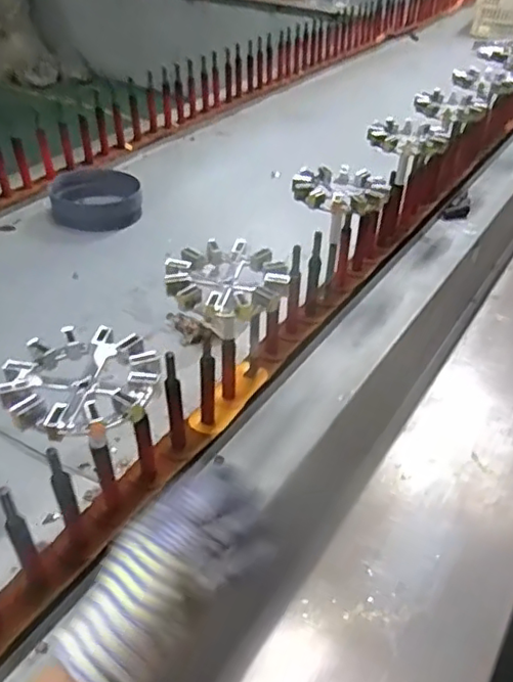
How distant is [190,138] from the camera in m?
1.49

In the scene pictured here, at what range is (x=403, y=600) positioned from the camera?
730 mm

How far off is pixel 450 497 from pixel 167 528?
630mm

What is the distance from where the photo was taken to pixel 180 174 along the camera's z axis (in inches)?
52.11

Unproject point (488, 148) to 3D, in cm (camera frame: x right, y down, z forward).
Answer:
(52.7, -42.9, 142.8)

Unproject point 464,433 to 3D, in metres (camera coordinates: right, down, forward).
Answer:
(0.340, 0.151, 0.976)

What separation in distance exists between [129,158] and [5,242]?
390 mm

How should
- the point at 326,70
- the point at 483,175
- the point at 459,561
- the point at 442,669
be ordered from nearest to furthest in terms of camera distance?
the point at 442,669, the point at 459,561, the point at 483,175, the point at 326,70

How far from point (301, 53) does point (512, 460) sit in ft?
4.44

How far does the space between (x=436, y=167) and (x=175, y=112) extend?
2.063ft

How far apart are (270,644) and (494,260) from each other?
1.02m

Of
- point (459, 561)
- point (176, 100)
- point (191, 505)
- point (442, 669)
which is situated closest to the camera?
point (191, 505)

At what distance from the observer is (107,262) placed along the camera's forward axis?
3.440 feet

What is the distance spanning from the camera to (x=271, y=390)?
77.3 cm

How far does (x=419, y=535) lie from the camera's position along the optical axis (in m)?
0.81

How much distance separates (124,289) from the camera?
3.215ft

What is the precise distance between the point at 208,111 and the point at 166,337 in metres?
0.91

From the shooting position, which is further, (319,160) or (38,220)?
(319,160)

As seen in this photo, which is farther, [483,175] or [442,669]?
[483,175]

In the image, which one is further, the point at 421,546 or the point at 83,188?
the point at 83,188

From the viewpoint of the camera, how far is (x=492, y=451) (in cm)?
94.4

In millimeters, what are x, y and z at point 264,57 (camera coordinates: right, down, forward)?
(25, -725, 1695)

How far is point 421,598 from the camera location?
0.73 m
